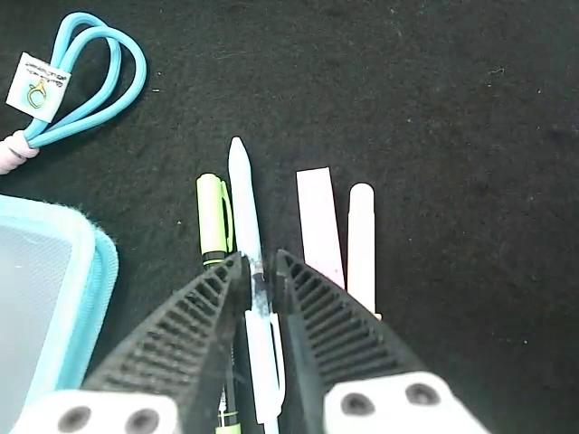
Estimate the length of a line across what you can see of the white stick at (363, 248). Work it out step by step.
Actual size: about 1.3 cm
Endpoints: (347, 248), (374, 248)
Size in the image = 374 - 347 = 27 px
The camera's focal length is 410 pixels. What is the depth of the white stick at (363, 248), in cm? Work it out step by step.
Distance = focal length * actual size / size in the image = 410 * 1.3 / 27 = 19.7 cm
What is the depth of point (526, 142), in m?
0.20
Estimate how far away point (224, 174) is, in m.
0.22
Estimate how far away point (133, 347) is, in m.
0.09
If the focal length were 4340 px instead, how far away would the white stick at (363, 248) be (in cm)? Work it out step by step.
Distance = focal length * actual size / size in the image = 4340 * 1.3 / 27 = 209.0 cm
